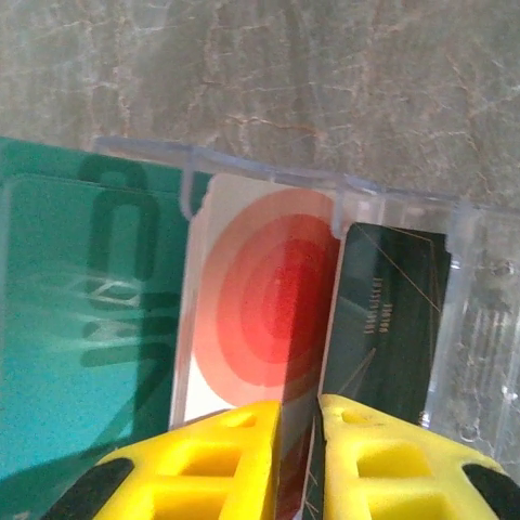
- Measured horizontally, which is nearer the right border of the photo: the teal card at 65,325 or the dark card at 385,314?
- the dark card
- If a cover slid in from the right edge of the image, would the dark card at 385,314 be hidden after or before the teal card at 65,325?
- before
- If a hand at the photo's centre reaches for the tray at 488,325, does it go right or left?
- right
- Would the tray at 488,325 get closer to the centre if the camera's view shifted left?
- no
